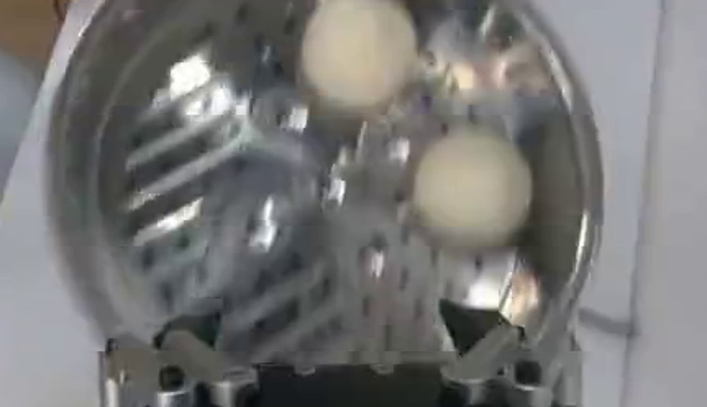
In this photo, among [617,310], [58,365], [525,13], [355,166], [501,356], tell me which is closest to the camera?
[501,356]

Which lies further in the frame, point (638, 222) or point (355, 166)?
point (638, 222)

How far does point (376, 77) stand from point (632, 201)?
35.9 centimetres

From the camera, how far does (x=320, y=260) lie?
334mm

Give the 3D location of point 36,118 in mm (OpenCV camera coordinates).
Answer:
(-286, -76, 455)

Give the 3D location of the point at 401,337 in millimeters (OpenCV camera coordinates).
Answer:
(29, 83, 340)

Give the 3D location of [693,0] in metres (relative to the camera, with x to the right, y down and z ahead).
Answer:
(0.349, -0.209, 0.573)

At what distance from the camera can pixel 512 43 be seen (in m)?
0.33

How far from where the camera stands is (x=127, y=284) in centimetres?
30.7

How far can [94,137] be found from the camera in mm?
304

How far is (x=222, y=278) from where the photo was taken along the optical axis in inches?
12.60

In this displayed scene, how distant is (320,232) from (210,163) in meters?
0.08

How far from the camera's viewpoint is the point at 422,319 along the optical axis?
34.5 centimetres

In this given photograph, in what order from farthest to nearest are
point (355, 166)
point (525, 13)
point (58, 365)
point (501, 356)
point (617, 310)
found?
point (617, 310) → point (58, 365) → point (355, 166) → point (525, 13) → point (501, 356)

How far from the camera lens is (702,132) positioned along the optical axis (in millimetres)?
521

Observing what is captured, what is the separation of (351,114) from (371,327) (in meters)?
0.14

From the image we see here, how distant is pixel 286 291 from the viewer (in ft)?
1.07

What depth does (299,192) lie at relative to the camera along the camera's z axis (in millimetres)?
337

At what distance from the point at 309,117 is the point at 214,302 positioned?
131 mm

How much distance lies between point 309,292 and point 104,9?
196 mm

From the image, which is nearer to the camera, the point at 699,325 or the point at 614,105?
the point at 699,325

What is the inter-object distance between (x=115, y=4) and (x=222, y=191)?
12.3cm
